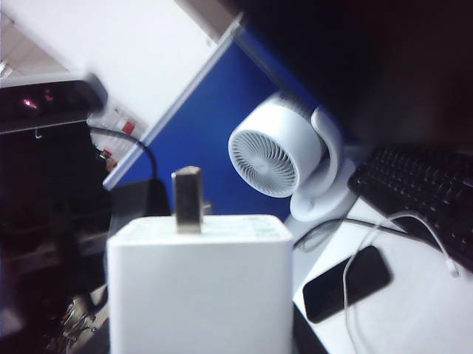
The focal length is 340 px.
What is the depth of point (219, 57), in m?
0.763
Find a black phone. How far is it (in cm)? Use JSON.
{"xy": [362, 278], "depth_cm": 53.3}
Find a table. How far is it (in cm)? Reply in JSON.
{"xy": [414, 318], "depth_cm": 44.9}
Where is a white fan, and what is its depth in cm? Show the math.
Pixel: (277, 155)
Opposite edges: (245, 118), (355, 198)
Size in the image = √((355 - 245)² + (198 - 118)²) = 136 px
True size ≈ 27.4 cm
Depth = focal length × true size / size in the image = 340 × 27.4 / 136 = 68.5 cm
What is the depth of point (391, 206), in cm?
56.2
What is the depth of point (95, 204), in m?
0.203
